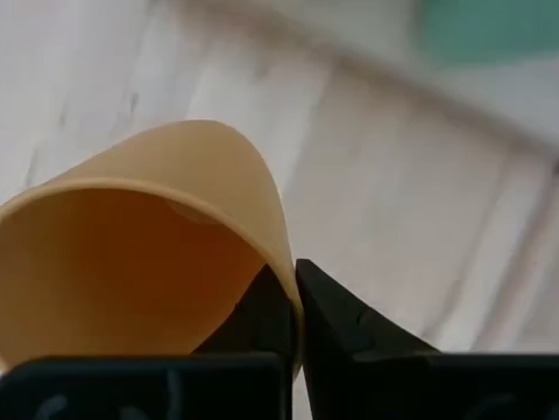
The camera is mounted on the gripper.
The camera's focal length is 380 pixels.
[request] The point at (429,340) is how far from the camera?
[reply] about 362mm
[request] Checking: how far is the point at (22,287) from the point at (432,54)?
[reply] about 276mm
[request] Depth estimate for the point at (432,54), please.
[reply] about 267mm
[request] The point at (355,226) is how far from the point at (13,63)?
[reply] about 281mm
